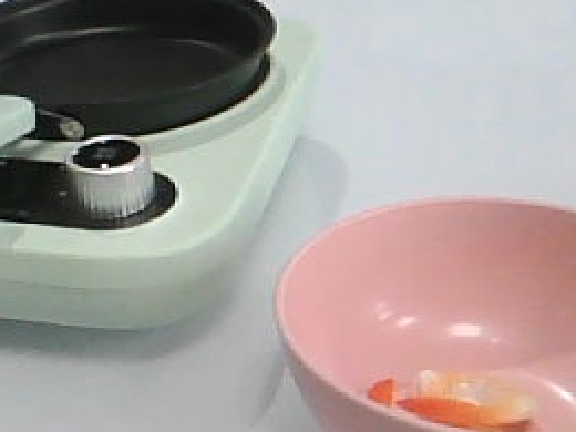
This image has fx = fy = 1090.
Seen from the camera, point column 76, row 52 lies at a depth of 56 cm.
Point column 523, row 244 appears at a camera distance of 40 cm.
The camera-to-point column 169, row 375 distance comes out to 41 cm.
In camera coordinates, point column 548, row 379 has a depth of 39 cm.
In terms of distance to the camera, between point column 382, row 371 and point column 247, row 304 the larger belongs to point column 247, row 304.
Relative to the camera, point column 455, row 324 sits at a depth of 40 cm.
